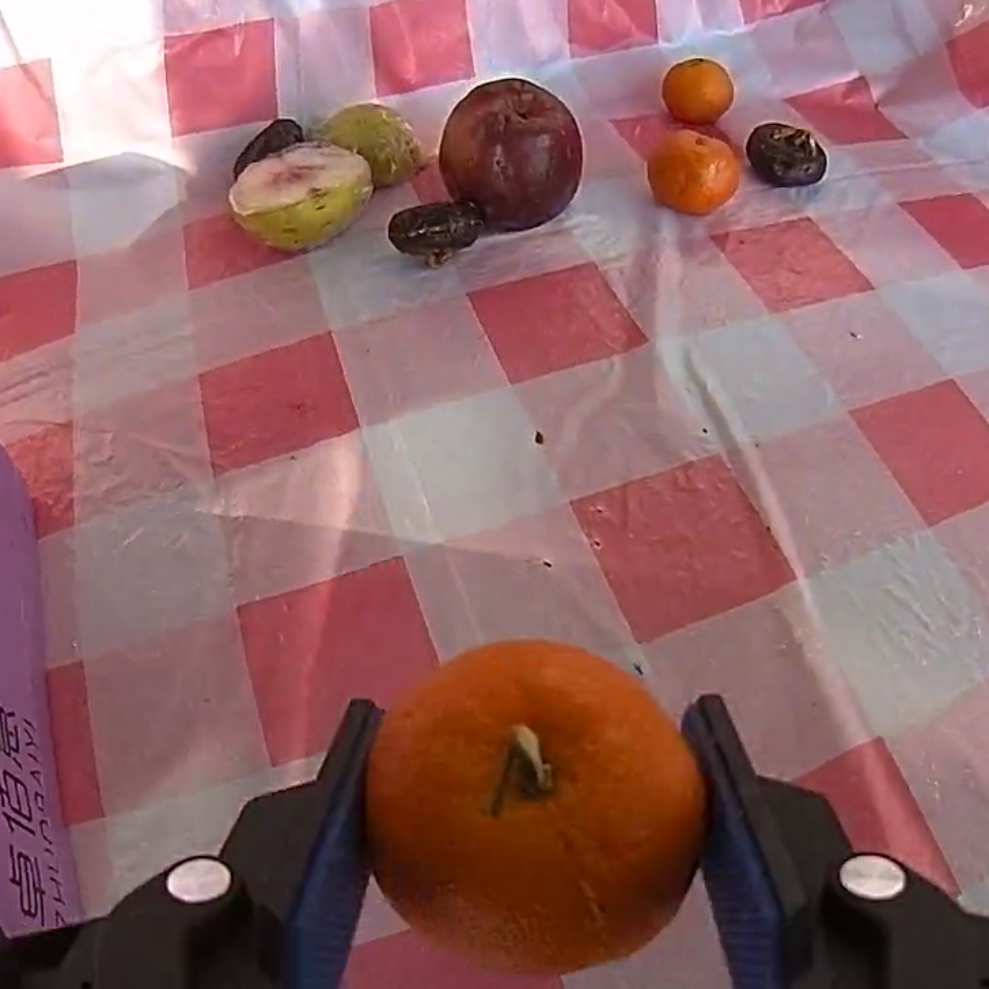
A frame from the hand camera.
Between the round orange citrus fruit near (531, 802) and the dark red apple, which one is actually smaller?

the round orange citrus fruit

Which side of the image should the dark wrinkled fruit near (781, 152) move toward to become horizontally centred?

left

If the robot picked up the round orange citrus fruit near (531, 802) and carried it to the dark wrinkled fruit near (781, 152), would that object end up farther from the camera or closer to it than where it started?

farther

With respect to the dark wrinkled fruit near (781, 152), is the round orange citrus fruit near (531, 802) on the right or the left as seen in the photo?

left

So to get the dark red apple to the round orange citrus fruit near (531, 802), are we moving it closer to the camera or farther from the camera?

closer

in the image, relative to the dark wrinkled fruit near (781, 152), is the dark red apple left or right?

left

As seen in the frame, should the round orange citrus fruit near (531, 802) be carried up or down to reach the dark red apple?

up

To be placed on the dark wrinkled fruit near (781, 152), does the round orange citrus fruit near (531, 802) have to go down or up in the frame?

up

